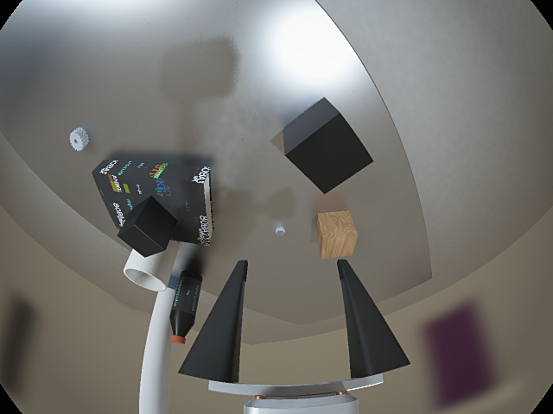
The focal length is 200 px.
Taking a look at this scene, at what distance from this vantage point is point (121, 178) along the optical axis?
0.204 metres

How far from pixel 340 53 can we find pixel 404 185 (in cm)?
20.1

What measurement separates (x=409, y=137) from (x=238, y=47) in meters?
1.154

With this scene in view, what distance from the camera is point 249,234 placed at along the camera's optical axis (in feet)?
1.055

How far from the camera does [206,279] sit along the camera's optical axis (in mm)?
436

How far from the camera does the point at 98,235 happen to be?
5.143 ft

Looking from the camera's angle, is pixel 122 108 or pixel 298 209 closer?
pixel 122 108

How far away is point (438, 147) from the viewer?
97.0 centimetres

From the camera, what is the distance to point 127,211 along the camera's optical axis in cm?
24.4

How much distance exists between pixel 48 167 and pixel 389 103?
1.263 metres

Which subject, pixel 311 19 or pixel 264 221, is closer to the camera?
pixel 311 19

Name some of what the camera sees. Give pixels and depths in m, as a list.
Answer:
- book (165,188): 0.218 m
- bottle (185,305): 0.353 m
- gear (79,139): 0.175 m
- block (325,147): 0.159 m
- nut (280,233): 0.316 m
- mug (153,267): 0.268 m

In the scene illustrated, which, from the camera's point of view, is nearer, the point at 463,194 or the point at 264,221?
the point at 264,221

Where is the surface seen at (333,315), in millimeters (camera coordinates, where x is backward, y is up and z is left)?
(-645, -391, -207)

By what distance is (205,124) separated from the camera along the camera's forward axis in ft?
0.652

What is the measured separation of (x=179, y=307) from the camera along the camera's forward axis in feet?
1.135

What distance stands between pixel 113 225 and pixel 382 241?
0.522m

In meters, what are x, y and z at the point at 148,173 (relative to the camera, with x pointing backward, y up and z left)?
(-0.209, 0.040, 0.154)
